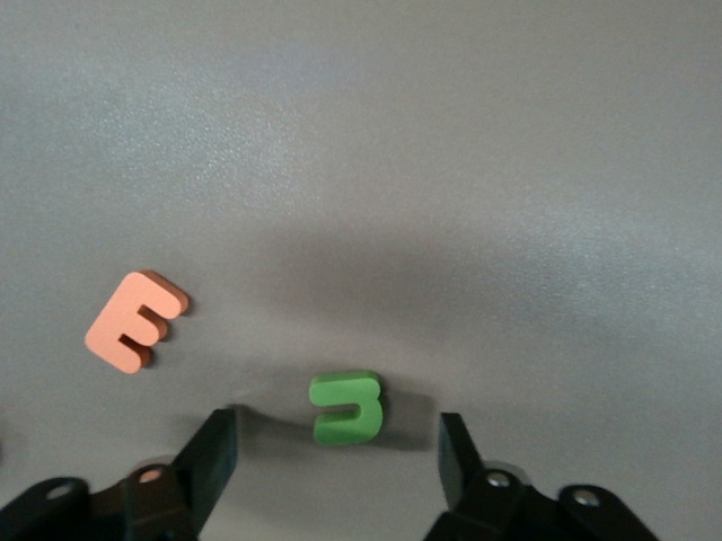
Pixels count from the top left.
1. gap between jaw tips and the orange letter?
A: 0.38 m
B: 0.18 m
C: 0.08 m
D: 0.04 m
C: 0.08 m
